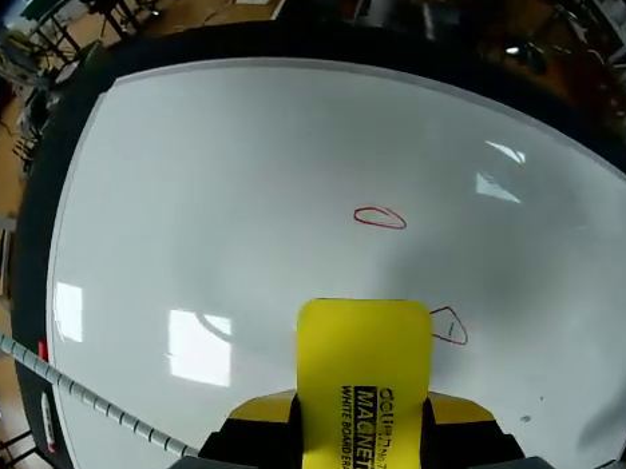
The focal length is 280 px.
In this photo, does the eraser at pixel (365,402) lie less than 43 millimetres from the point the shot was taken from? no
If I'm looking through this camera, how far away is the spot at (482,251)? 209 millimetres or so.
Of the spot at (403,310) and the spot at (496,243), which is a longer way from the camera? Looks like the spot at (496,243).
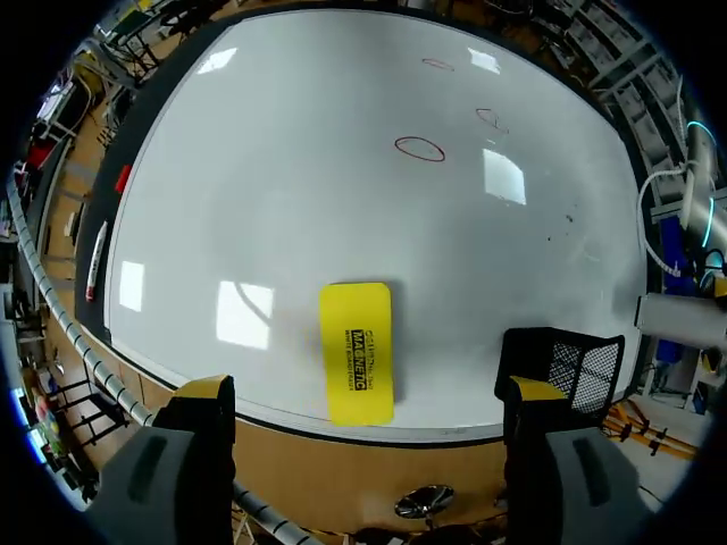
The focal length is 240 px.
In this photo, does the yellow eraser at pixel (357,352) lie less than 240 millimetres from the point the shot was taken from? yes
If I'm looking through this camera, how far away is the spot at (484,453)? 197 millimetres or so.
